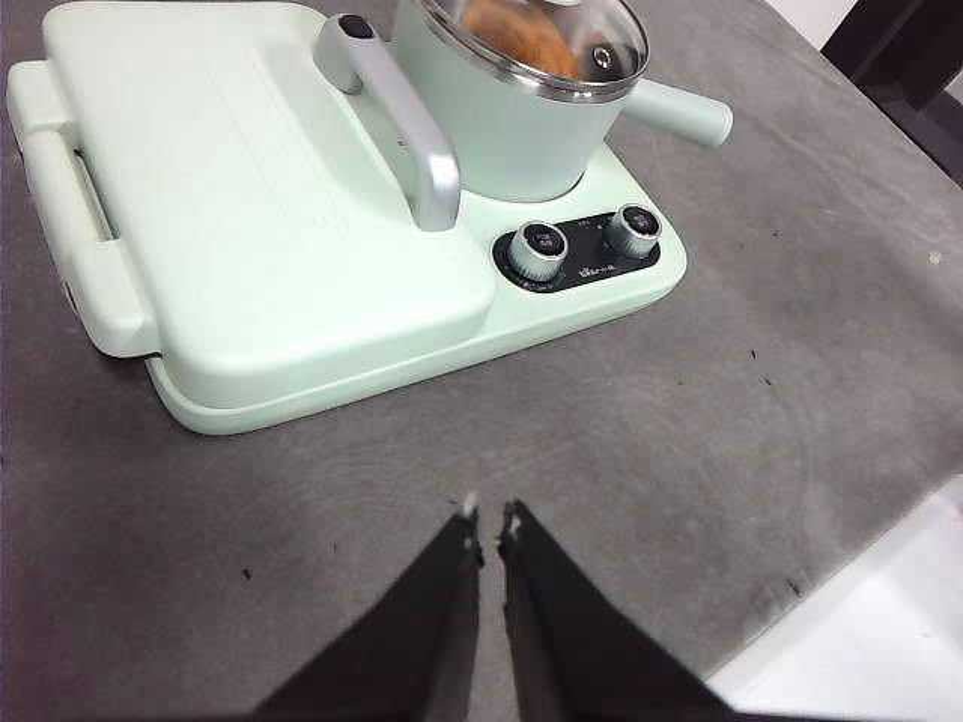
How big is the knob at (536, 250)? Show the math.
Actual size: about 3.2 cm
Edge pixels: (514, 239), (562, 263)
Size in pixels = sqrt((562 - 514)^2 + (263 - 239)^2) = 54 px
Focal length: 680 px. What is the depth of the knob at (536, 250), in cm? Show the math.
Depth = focal length * actual size / size in pixels = 680 * 3.2 / 54 = 40.3 cm
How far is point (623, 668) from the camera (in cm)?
7.3
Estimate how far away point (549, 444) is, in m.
0.424
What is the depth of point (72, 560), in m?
0.303
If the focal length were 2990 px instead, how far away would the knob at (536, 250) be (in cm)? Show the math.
Depth = focal length * actual size / size in pixels = 2990 * 3.2 / 54 = 177.2 cm
